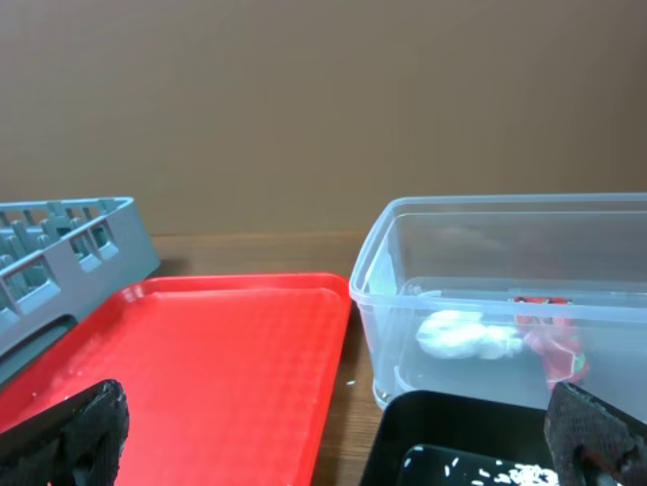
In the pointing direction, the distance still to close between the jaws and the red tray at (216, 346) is 26.9 cm.
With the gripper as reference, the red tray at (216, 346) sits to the left.
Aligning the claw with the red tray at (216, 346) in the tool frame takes 11.8 cm to the left and 19.6 cm down.
